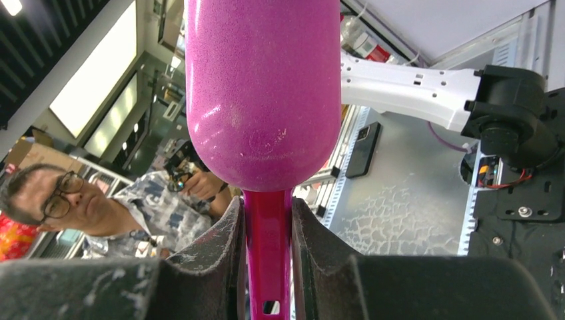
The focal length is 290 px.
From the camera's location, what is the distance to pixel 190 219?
107.1cm

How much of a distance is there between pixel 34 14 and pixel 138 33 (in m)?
2.107

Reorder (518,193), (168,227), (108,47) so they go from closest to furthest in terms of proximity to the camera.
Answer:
(518,193) → (168,227) → (108,47)

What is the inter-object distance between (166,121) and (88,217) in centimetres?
428.6

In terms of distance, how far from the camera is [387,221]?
0.566m

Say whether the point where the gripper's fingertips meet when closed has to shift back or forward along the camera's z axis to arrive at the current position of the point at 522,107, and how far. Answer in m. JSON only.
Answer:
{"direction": "forward", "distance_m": 0.170}

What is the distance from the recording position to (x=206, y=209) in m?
1.136

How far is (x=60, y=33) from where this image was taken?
10.458 ft

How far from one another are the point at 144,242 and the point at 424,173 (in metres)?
0.931

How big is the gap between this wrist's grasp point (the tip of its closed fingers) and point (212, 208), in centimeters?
104.1

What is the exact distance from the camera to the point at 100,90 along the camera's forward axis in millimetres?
4503

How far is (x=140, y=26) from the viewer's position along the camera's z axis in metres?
4.703

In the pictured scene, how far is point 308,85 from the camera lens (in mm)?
91

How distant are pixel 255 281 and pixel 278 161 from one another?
0.060 meters

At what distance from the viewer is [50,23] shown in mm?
3007

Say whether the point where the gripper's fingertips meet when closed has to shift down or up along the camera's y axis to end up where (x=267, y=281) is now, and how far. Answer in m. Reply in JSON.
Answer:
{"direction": "down", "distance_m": 0.031}

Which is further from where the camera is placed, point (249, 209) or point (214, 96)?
point (249, 209)

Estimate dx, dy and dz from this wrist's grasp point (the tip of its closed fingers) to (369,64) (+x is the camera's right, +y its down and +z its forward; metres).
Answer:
(0.123, -0.154, 0.245)

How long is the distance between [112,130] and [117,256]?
4.355 m

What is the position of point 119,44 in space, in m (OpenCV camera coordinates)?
(-2.510, -1.809, 4.388)

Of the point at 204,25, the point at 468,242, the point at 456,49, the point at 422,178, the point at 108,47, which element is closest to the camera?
the point at 204,25

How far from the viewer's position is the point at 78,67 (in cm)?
345.3

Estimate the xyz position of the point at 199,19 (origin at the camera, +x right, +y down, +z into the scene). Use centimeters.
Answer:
(-2.6, -4.4, 8.9)

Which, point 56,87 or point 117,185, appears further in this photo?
point 56,87

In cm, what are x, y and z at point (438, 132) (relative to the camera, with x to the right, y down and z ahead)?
(30.8, -5.9, 56.9)

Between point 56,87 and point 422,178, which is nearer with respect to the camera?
point 422,178

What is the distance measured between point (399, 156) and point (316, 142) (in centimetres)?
58.8
